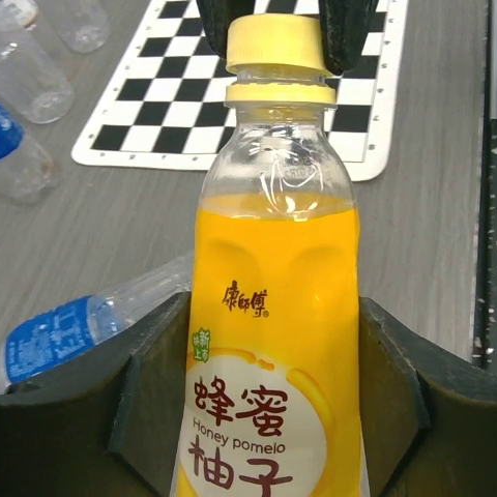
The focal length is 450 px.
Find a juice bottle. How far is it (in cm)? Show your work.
Pixel: (269, 430)
Edge pixels: (195, 255), (356, 255)
Apparent size = 356 - 195 = 161 px
True size ≈ 4.5 cm
Distance from the camera = focal length · true size / apparent size = 450 · 4.5 / 161 = 12.6 cm
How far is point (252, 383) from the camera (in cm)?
11.8
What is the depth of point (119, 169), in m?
0.471
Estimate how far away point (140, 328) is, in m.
0.109
